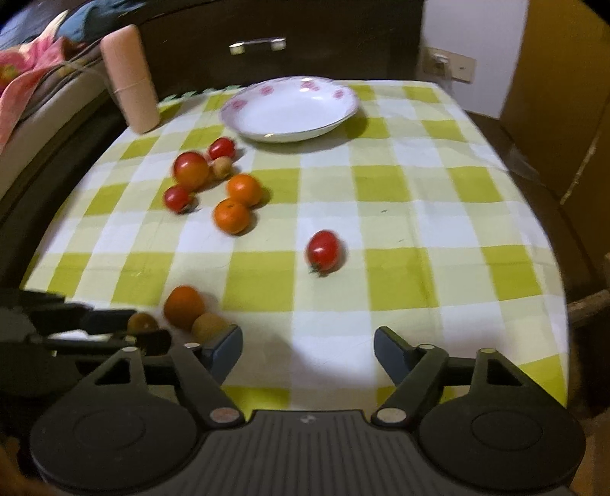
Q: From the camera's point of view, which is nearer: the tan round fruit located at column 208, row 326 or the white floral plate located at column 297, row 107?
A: I'd say the tan round fruit.
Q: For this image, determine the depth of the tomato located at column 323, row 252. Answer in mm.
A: Depth: 212 mm.
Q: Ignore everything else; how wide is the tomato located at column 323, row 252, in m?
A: The tomato located at column 323, row 252: about 0.026 m.
